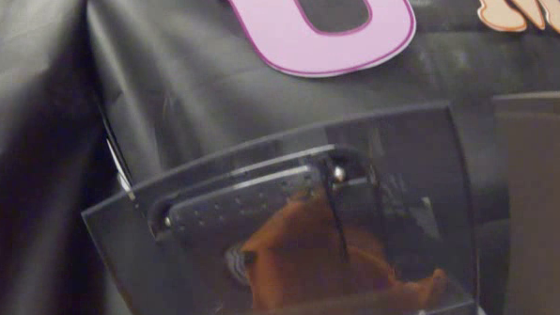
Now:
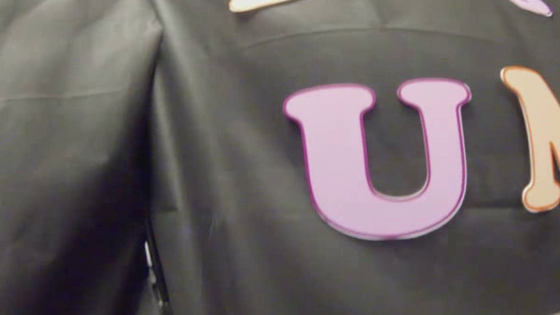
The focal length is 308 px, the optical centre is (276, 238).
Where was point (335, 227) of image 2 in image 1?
[291, 72]
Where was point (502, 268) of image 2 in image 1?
[492, 94]
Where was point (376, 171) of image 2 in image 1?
[314, 16]
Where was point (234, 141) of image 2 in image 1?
[171, 30]
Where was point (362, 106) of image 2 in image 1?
out of view
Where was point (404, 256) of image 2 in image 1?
[376, 87]
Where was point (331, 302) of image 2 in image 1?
hidden
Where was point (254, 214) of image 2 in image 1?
[204, 85]
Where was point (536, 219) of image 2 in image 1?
[509, 42]
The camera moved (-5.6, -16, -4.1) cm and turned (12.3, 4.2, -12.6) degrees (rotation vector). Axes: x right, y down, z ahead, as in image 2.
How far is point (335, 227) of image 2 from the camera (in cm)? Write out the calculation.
In image 1: (291, 72)
Lens distortion: too large to triangulate
Depth by eye ≈ 49.0 cm
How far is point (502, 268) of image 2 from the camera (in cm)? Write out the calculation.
In image 1: (492, 94)
Lens distortion: too large to triangulate
Depth by eye ≈ 43.8 cm
